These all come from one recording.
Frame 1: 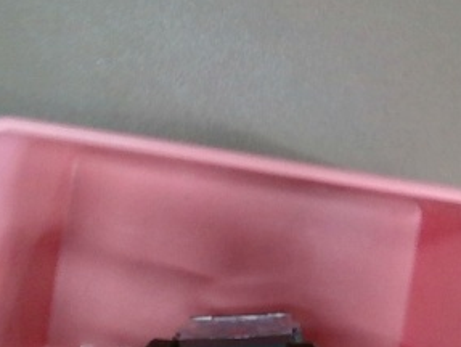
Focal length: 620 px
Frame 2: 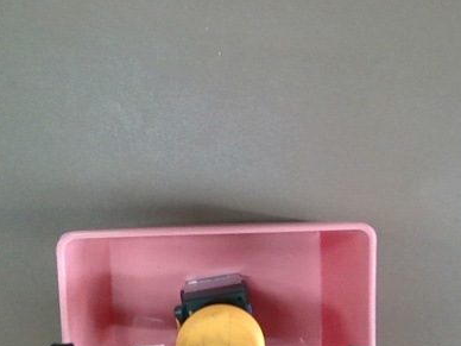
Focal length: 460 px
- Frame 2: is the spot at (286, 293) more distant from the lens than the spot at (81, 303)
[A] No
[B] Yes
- B
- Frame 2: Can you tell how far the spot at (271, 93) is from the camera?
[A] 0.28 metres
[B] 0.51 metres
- A
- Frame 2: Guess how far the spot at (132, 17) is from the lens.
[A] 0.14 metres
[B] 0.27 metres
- B
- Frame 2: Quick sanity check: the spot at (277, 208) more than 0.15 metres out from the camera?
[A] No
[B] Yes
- B
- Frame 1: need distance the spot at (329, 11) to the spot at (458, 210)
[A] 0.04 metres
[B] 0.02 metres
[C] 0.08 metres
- C
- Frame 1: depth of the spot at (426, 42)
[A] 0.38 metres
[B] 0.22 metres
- B
